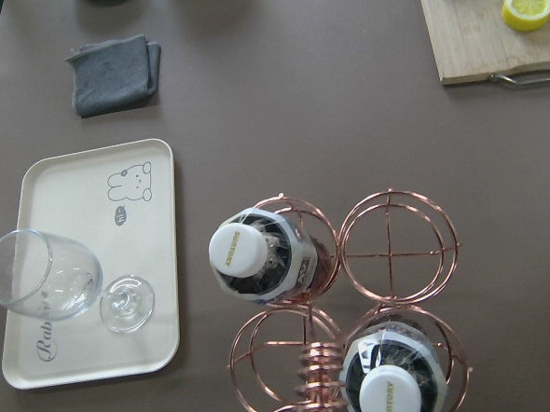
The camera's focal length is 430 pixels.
depth of the point at (421, 58) = 0.571 m.
the point at (182, 57) range from camera = 0.648 m.
more remote of the point at (46, 91) and the point at (492, 32) = The point at (46, 91).
the point at (322, 304) z-depth = 0.509 m.
line length the point at (322, 304) to the point at (421, 58) = 0.346 m.
the point at (438, 42) depth (from camera) = 0.571 m.
the point at (464, 394) camera range = 0.449 m.
